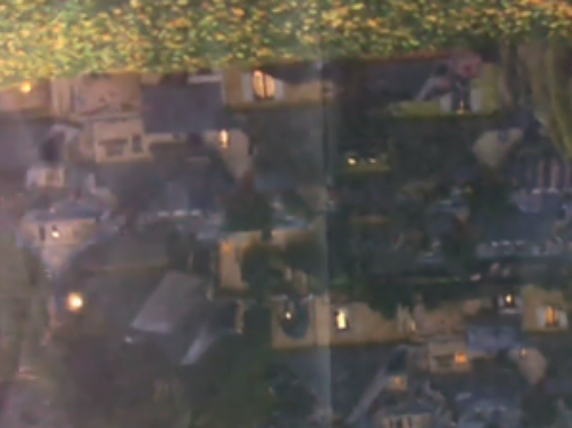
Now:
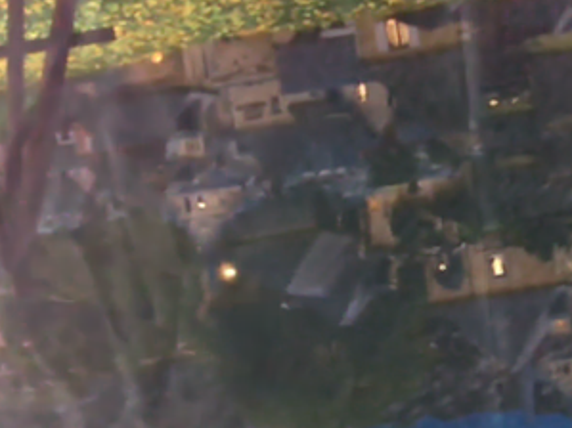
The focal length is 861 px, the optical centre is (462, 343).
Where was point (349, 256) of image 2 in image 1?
[197, 297]
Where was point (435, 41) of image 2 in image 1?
[299, 96]
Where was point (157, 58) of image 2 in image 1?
[26, 88]
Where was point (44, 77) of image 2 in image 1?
out of view
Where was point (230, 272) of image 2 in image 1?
[77, 302]
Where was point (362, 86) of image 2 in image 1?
[224, 133]
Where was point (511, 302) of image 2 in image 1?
[352, 356]
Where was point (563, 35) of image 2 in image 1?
[424, 103]
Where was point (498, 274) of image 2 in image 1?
[341, 327]
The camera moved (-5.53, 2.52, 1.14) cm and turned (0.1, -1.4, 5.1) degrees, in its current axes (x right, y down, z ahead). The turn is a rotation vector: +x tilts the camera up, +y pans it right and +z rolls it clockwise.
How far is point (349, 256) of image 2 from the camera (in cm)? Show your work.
Match in image 1: (197, 297)
Lens distortion: small
With the camera's turn undone = (197, 297) rotated by (-0.1, 1.4, -5.1) degrees = (217, 321)
Shift in x = 217 − 349 = -132 px
Pixels from centre = 217 − 462 = -245 px
Depth = (focal length × move right − pixels from centre × move ahead) ÷ shift = (861 × (-5.53) − (-245) × 1.14) ÷ (-132) = (-4761.33 − (-279.3)) ÷ (-132) = -4482.03 ÷ (-132) = 34.0 cm
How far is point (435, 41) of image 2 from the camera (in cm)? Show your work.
Match in image 1: (299, 96)
Lens distortion: small
With the camera's turn undone = (299, 96) rotated by (-0.1, 1.4, -5.1) degrees = (300, 113)
Shift in x = 300 − 435 = -135 px
Pixels from centre = 300 − 462 = -162 px
Depth = (focal length × move right − pixels from centre × move ahead) ÷ shift = (861 × (-5.53) − (-162) × 1.14) ÷ (-135) = (-4761.33 − (-184.68)) ÷ (-135) = -4576.65 ÷ (-135) = 33.9 cm
